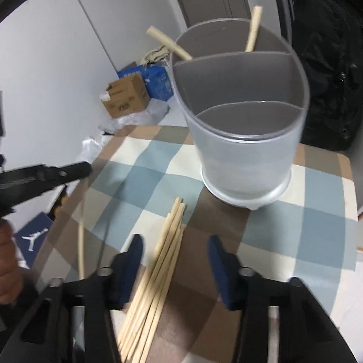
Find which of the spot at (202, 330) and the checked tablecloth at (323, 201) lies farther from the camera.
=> the checked tablecloth at (323, 201)
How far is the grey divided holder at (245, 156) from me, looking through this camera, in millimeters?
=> about 118mm
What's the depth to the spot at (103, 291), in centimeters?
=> about 6cm
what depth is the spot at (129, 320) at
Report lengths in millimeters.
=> about 132mm
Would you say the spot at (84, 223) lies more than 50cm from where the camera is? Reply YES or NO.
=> NO
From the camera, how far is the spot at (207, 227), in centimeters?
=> about 18cm
